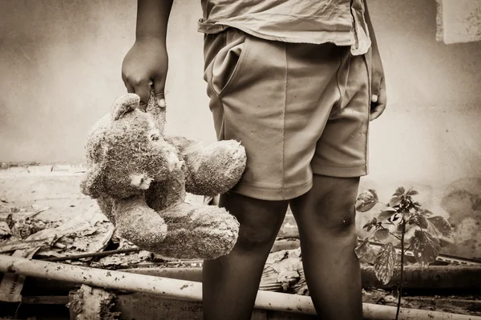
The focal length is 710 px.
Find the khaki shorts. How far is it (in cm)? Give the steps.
Position in the image: (289, 110)
Edges: (205, 38), (365, 174)
Apparent size = √((365 - 205)² + (174 - 38)²) = 210 px
Physical size ≈ 36.8 cm
Depth = focal length · physical size / apparent size = 710 · 36.8 / 210 = 124.4 cm
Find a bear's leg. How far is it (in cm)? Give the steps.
Position in the image: (197, 232)
Edges: (167, 234), (238, 230)
Apparent size = √((238 - 167)² + (234 - 230)²) = 71 px
Physical size ≈ 11.7 cm
Depth = focal length · physical size / apparent size = 710 · 11.7 / 71 = 117.0 cm
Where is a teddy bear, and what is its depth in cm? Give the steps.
Position in the image: (161, 182)
Edges: (97, 122), (232, 247)
Apparent size = √((232 - 97)² + (247 - 122)²) = 184 px
Physical size ≈ 29.5 cm
Depth = focal length · physical size / apparent size = 710 · 29.5 / 184 = 113.8 cm
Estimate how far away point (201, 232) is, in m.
1.150
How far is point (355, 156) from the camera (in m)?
1.362
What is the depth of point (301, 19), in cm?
121.4
